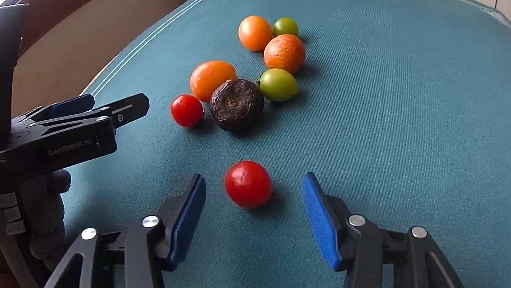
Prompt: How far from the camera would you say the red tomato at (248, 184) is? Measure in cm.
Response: Roughly 12.0cm from the viewpoint.

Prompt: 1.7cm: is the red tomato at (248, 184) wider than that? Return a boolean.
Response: true

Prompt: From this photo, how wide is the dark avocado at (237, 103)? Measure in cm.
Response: 4.1cm wide.

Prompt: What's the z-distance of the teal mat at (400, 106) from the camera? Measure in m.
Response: Roughly 0.154m.

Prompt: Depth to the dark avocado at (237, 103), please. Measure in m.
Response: About 0.164m.

